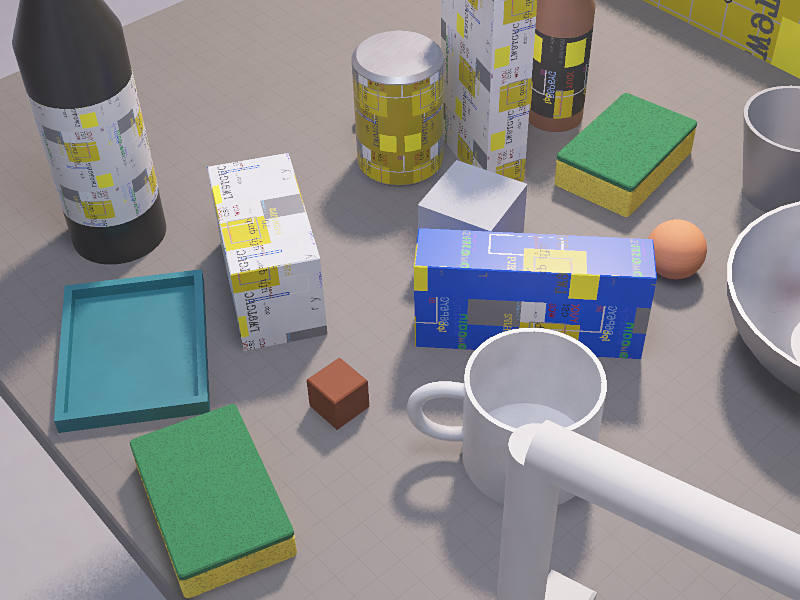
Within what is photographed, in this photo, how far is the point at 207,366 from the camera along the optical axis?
816mm

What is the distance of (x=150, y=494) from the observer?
0.710 meters

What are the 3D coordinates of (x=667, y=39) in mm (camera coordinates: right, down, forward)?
(261, -255, 1108)

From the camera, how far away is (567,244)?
78.3 centimetres

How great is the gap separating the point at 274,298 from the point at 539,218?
0.248m

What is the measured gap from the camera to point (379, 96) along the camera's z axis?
2.928ft

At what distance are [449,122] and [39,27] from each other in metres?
0.359

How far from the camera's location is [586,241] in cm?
78.5

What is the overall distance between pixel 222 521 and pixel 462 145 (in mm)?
412

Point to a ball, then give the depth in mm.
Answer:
(678, 249), 842 mm

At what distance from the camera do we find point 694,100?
1036 mm

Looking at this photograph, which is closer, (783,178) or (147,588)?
(783,178)

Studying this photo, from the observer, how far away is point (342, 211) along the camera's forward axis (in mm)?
938

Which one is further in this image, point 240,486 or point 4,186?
point 4,186

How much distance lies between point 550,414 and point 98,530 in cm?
113.5

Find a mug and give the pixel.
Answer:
(516, 397)

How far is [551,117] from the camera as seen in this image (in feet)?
3.270

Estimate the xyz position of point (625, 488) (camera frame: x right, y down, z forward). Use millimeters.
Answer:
(89, 75, 448)

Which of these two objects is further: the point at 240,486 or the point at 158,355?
the point at 158,355
